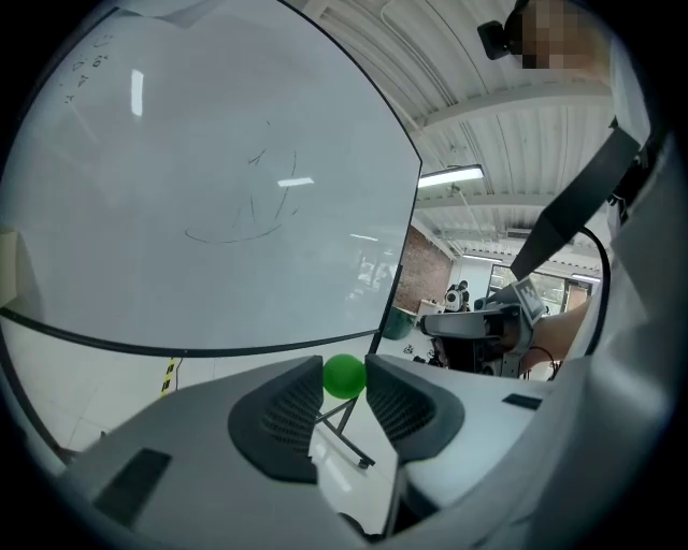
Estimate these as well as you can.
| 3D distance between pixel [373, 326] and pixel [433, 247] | 5.42 metres |
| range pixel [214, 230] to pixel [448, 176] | 2.54 metres |
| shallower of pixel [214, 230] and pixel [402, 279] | pixel [214, 230] |
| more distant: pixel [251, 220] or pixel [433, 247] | pixel [433, 247] |
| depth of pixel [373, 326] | 0.69 metres |
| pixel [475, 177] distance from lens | 1.54 metres |
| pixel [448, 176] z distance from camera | 1.77 metres |
